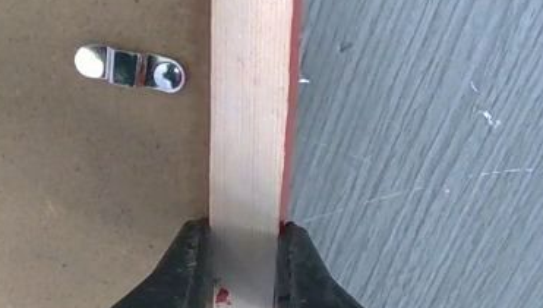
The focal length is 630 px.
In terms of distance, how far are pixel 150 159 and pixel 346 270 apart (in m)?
0.089

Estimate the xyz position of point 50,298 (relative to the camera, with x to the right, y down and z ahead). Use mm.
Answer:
(-64, 41, 179)

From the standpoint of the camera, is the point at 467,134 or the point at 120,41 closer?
the point at 120,41

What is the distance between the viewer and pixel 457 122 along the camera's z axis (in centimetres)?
19.2

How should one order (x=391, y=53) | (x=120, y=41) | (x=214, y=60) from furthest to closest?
(x=391, y=53) → (x=120, y=41) → (x=214, y=60)

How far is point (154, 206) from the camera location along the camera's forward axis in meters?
0.162

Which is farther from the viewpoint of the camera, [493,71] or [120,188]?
[493,71]

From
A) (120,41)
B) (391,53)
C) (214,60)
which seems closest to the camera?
(214,60)

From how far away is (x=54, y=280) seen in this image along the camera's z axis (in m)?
0.176

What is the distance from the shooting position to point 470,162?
0.198 metres

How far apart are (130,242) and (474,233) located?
0.112 meters

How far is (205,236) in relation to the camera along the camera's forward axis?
0.136 meters

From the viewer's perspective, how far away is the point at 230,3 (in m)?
0.116

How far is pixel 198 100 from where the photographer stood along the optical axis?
0.148 meters

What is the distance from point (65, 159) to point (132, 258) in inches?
1.30

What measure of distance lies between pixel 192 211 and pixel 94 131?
0.105ft

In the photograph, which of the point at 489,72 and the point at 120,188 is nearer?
the point at 120,188

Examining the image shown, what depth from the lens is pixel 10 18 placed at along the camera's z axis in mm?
143

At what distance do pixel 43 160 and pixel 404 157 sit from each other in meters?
0.106

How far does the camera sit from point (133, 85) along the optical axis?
14.7 cm

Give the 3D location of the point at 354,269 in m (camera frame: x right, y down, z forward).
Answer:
(0.028, 0.039, 0.214)

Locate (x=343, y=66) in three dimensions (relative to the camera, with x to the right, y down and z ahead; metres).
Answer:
(0.021, -0.025, 0.185)

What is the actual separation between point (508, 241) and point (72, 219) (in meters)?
0.138
